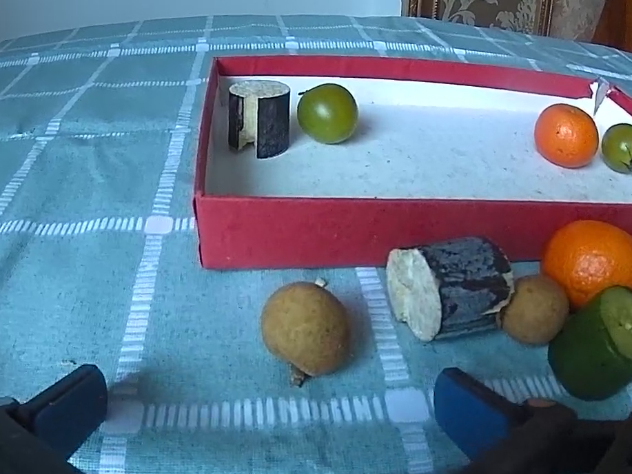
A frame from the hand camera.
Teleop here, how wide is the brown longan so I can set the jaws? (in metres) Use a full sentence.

The real width of the brown longan is roughly 0.026 m.

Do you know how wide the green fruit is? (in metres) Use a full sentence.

In reality, the green fruit is 0.034 m wide.

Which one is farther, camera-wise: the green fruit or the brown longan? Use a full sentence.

Ranking the green fruit and the brown longan by depth, the farther comes out as the green fruit.

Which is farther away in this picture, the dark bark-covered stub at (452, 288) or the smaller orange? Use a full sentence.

Of the dark bark-covered stub at (452, 288) and the smaller orange, the camera is farther from the smaller orange.

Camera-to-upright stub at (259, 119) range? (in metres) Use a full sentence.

Relative to the camera, the upright stub at (259, 119) sits at a depth of 0.261 m.

